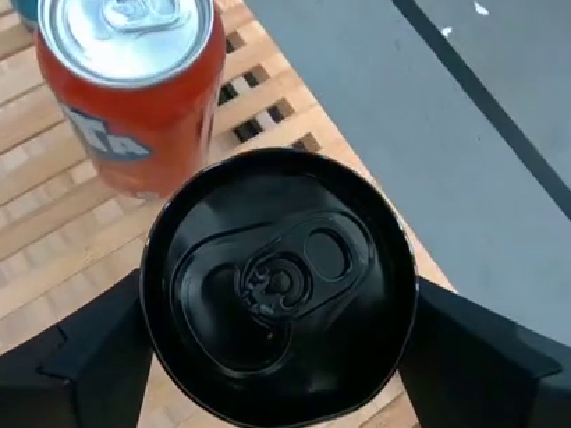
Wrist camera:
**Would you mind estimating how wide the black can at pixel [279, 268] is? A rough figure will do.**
55 mm

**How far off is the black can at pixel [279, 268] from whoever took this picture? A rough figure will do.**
92 mm

